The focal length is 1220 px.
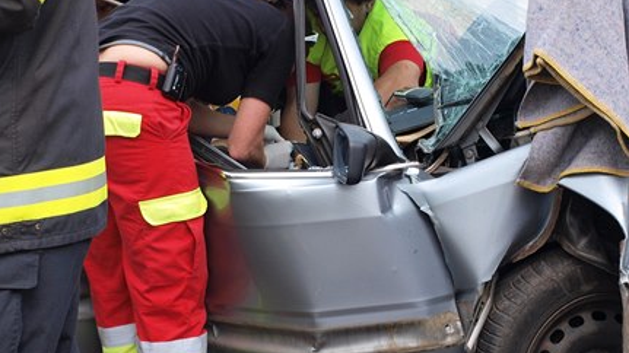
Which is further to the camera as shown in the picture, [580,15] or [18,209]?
[580,15]

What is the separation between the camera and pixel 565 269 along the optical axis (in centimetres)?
324

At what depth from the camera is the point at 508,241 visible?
317 cm

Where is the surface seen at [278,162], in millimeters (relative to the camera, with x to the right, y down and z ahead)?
(-106, -40, 3532)

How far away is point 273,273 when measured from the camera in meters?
3.15

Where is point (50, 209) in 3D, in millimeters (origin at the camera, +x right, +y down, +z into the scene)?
(-509, 63, 2346)

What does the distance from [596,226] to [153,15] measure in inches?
53.0

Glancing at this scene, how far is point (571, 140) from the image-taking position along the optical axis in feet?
10.2

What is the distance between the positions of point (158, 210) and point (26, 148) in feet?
3.08

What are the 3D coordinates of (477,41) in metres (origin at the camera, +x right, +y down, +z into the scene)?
(0.49, -0.41, 3.66)

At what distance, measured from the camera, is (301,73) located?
3.45 m

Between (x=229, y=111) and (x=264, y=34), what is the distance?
0.59 m

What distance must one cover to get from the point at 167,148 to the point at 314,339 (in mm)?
644

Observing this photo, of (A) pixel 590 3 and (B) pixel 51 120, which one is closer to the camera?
(B) pixel 51 120

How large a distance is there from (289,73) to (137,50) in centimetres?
51

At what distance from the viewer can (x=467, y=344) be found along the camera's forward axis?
3.21 meters

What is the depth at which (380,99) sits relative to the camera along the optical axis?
10.9ft

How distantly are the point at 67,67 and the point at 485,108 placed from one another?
139 cm

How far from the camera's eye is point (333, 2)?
3401 millimetres

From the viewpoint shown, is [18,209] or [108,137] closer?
[18,209]

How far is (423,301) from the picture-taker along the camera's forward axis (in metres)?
3.15
